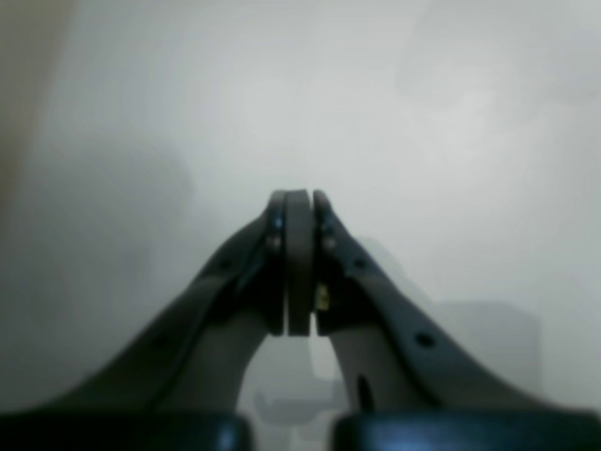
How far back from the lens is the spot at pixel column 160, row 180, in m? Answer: Roughly 0.198 meters.
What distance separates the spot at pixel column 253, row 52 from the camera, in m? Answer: Roughly 0.183 meters.
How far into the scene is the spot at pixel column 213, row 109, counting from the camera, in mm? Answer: Roughly 189 millimeters.
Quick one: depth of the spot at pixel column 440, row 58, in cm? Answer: Roughly 16.3 centimeters.
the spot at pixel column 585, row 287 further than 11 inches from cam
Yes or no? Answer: No.
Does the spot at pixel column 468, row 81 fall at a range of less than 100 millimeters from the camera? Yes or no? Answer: No.
